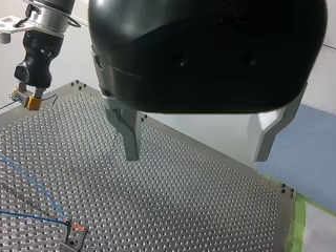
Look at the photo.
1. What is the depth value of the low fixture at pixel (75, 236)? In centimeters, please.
61.8cm
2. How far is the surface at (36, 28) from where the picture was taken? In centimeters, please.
62.8cm
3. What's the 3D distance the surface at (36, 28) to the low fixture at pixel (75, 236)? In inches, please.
16.1in
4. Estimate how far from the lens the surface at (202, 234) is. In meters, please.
0.730m
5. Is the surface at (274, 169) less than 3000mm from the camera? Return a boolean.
true
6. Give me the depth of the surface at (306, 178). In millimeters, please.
1146mm
